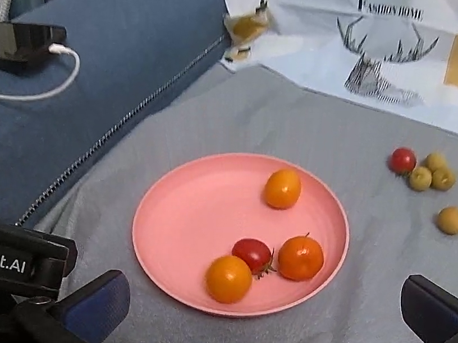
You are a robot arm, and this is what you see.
Measured lengthwise in real life, which is shorter, the pink plate at pixel <206, 205> or the cherry tomato at pixel <299, 258>?
A: the cherry tomato
B: the pink plate
A
Moving the cherry tomato at pixel <299, 258> toward the pink plate at pixel <206, 205>: is that a move to the left or to the right in this view?
A: right
B: left
B
Image-space vertical direction of the cherry tomato at pixel <299, 258> relative to the pink plate at pixel <206, 205>: up or down?
A: up
B: down
B
